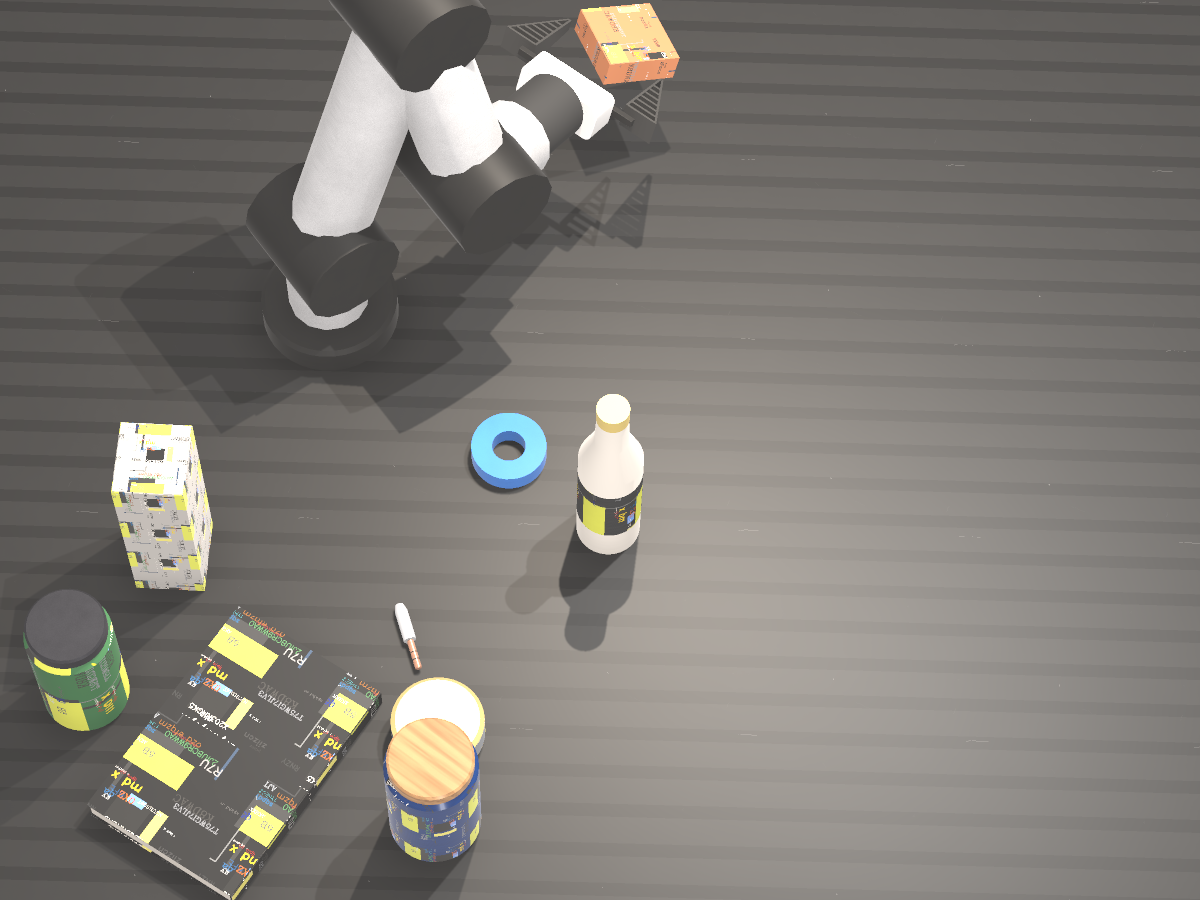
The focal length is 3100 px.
depth reading for the spot at 792,739 - 283 cm
the plug seen at 407,632 distance from viewpoint - 286 cm
depth reading for the bottle seen at 610,480 - 278 cm
